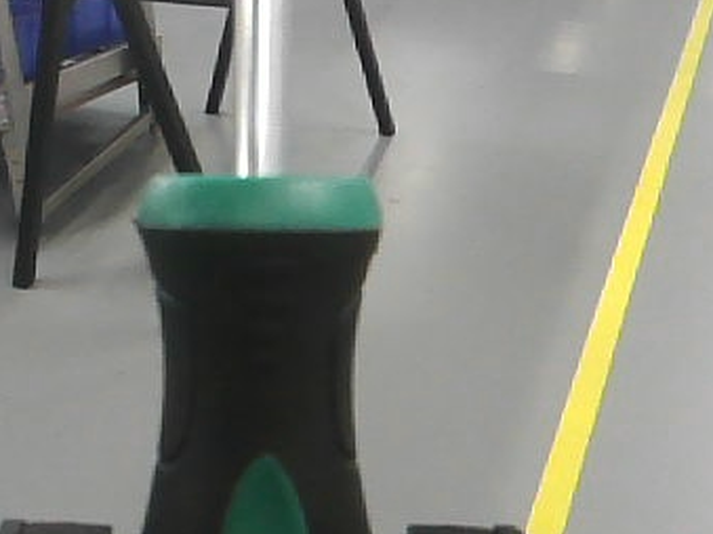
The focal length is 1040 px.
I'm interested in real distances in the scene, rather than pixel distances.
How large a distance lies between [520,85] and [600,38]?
47.3 centimetres

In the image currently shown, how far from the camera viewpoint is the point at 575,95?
303.1 cm

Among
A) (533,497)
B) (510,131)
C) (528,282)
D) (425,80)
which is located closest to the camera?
(533,497)

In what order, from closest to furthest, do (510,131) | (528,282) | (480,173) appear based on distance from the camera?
(528,282) → (480,173) → (510,131)

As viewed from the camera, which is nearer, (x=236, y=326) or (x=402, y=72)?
(x=236, y=326)

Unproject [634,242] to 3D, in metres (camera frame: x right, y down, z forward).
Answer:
(0.596, -0.050, 2.330)

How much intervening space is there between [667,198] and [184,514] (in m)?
2.517

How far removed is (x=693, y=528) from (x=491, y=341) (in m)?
0.538

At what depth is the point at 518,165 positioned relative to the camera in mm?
2664

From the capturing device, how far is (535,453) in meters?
1.735

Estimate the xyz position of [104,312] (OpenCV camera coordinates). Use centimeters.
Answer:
(-51.4, 9.2, 208.9)

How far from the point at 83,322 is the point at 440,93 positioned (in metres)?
1.422

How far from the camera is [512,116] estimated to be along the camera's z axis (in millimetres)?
2920

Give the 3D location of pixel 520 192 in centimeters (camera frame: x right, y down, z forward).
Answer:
(38.5, -17.5, 253.1)

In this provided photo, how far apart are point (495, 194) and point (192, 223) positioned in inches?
96.72

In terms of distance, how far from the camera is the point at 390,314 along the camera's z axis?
2083 millimetres

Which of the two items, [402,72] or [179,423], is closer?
[179,423]

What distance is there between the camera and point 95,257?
227.6 cm

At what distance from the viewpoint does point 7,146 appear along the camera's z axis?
88.31 inches

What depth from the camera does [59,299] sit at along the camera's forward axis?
2127 millimetres

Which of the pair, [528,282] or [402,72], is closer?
[528,282]

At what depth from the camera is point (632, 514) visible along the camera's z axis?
5.321 ft

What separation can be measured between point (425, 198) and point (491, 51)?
1.014 m
